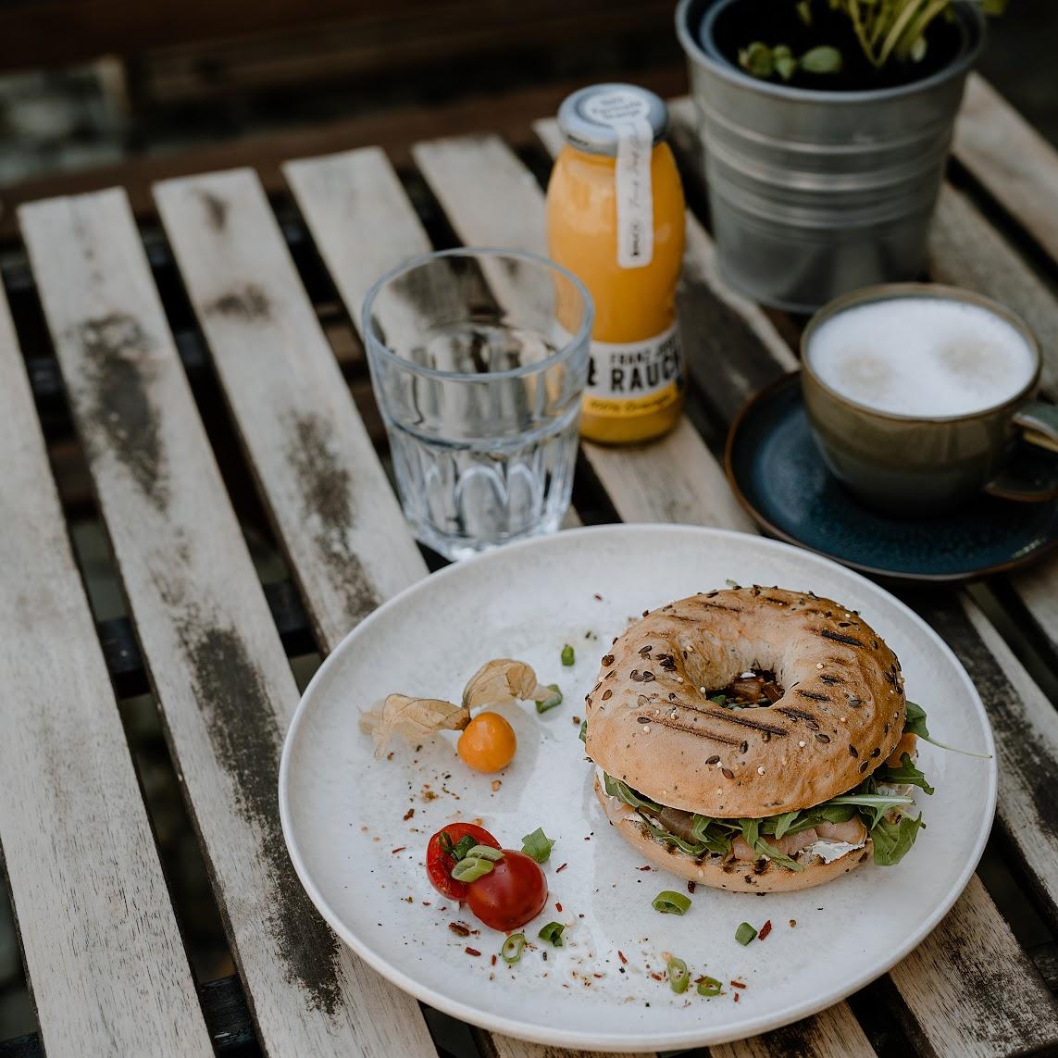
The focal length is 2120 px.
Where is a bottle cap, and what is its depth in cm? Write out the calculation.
Pixel: (608, 116)
Edge pixels: (559, 124), (665, 107)
Size in pixels = sqrt((665 - 559)^2 + (124 - 107)^2) = 107 px
True size: about 4.3 cm
Distance = focal length * true size / size in pixels = 2120 * 4.3 / 107 = 85.2 cm
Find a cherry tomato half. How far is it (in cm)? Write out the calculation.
Pixel: (509, 892)
Edge pixels: (480, 918), (539, 865)
Size in pixels = sqrt((539 - 480)^2 + (918 - 865)^2) = 79 px
True size: about 2.6 cm
Distance = focal length * true size / size in pixels = 2120 * 2.6 / 79 = 69.8 cm
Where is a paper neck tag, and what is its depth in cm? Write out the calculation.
Pixel: (630, 171)
Edge pixels: (620, 89), (641, 267)
Size in pixels = sqrt((641 - 620)^2 + (267 - 89)^2) = 179 px
True size: about 7.1 cm
Distance = focal length * true size / size in pixels = 2120 * 7.1 / 179 = 84.1 cm
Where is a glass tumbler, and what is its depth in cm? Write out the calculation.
Pixel: (479, 392)
Edge pixels: (475, 249), (486, 549)
Size in pixels = sqrt((486 - 475)^2 + (549 - 249)^2) = 300 px
True size: about 12.4 cm
Distance = focal length * true size / size in pixels = 2120 * 12.4 / 300 = 87.6 cm
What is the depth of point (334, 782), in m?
0.744
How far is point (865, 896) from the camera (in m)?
0.704
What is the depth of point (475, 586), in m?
0.812
